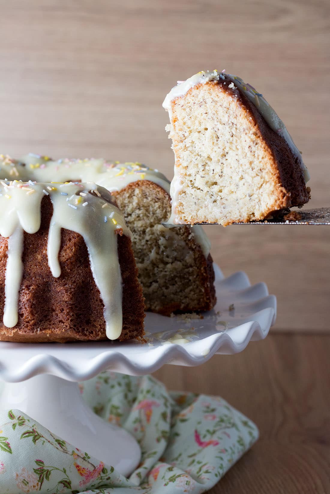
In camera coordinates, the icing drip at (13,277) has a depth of 46.3 cm.
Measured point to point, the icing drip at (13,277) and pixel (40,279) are 1.5 cm apart.
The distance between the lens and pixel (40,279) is 46.6 cm.
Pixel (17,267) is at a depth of 46.3 cm.
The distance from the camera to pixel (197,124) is 50.4 cm.
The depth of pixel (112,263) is 47.1 cm.
